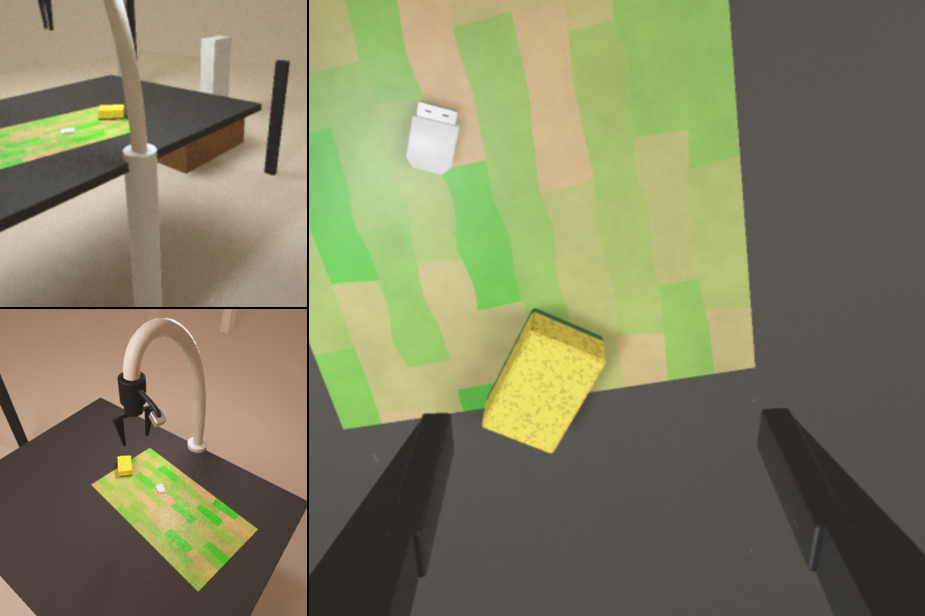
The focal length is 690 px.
The sponge at pixel (544,381) — depth? Report lengths in millimetres. Reply in plain English. -> Around 476 millimetres.
What depth does the camera see the spot at (770,166) at? Report lengths in millimetres. Reply in plain English. -> That's 459 millimetres.
In the actual world, the plug at pixel (433,138) is how far from the spot at (833,8)? Report lengths in millimetres. Reply in plain English. -> My estimate is 252 millimetres.
